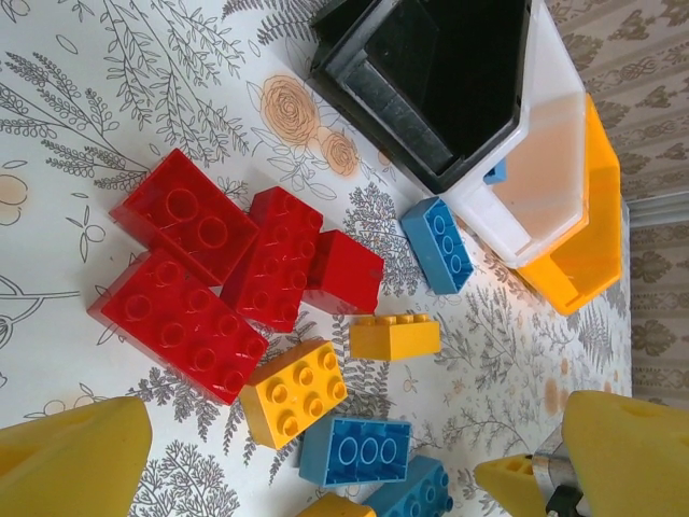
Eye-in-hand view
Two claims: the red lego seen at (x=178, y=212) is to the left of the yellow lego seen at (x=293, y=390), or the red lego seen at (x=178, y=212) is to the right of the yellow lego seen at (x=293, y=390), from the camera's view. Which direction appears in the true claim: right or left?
left

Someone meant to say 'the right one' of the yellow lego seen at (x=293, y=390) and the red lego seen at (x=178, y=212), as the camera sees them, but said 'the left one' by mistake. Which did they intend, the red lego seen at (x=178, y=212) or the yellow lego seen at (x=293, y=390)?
the yellow lego

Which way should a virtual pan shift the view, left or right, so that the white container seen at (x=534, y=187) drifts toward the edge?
left

